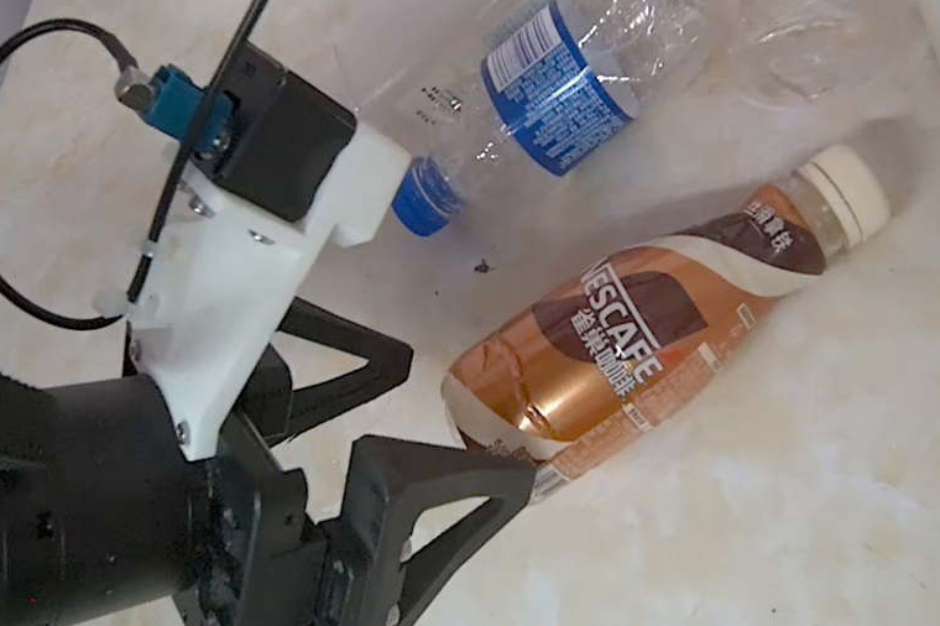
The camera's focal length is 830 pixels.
I'm curious how wide the blue label at (551,99) is.
(a) 13cm
(b) 4cm
(c) 7cm
(d) 2cm
Answer:
b
From the white cap at (840,172), how far is the blue label at (551,99)?
(a) 11cm
(b) 6cm
Answer:
a
What's the camera's distance to the brown-labelled bottle?
(a) 27cm
(b) 15cm
Answer:
a
